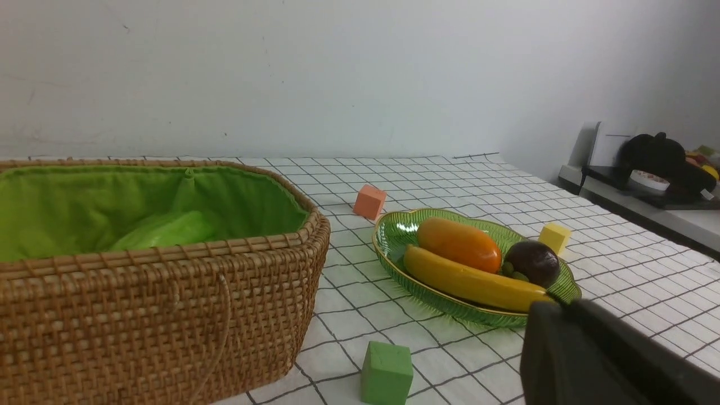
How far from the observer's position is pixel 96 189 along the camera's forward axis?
40.3 centimetres

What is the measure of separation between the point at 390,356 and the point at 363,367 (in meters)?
0.031

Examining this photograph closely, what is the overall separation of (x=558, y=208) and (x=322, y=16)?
588 millimetres

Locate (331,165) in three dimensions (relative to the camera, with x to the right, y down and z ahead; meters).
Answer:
(-0.061, -0.081, 0.954)

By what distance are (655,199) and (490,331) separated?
1.027 meters

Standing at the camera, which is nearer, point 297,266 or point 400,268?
point 297,266

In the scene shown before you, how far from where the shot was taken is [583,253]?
0.824 m

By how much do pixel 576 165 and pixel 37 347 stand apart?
1.482 m

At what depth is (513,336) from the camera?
0.549 metres

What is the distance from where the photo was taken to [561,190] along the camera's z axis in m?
1.154

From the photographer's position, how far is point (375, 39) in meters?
0.928

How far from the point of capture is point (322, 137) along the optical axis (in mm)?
970

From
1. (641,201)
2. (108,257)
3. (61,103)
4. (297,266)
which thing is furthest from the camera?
(641,201)

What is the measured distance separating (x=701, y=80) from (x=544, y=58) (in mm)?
842

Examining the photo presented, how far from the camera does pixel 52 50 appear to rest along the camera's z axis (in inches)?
26.13

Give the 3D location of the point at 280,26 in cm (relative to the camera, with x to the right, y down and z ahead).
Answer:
(-13.3, -29.4, 81.8)

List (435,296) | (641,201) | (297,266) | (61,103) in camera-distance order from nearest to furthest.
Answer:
1. (297,266)
2. (435,296)
3. (61,103)
4. (641,201)

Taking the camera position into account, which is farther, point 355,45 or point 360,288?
point 355,45

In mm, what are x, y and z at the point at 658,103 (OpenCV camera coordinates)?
(923, -331, 1597)

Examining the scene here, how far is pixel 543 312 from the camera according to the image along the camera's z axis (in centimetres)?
10.7

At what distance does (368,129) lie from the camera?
1023 millimetres

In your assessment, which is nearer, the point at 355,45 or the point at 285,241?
the point at 285,241

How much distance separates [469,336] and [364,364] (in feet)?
0.490
